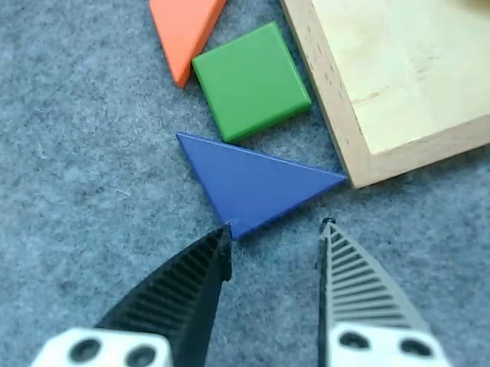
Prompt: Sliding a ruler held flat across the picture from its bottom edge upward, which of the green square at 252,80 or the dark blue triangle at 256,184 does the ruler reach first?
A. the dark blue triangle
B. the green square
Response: A

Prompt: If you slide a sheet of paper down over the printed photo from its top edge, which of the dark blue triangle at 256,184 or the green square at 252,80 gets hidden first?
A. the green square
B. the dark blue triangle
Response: A

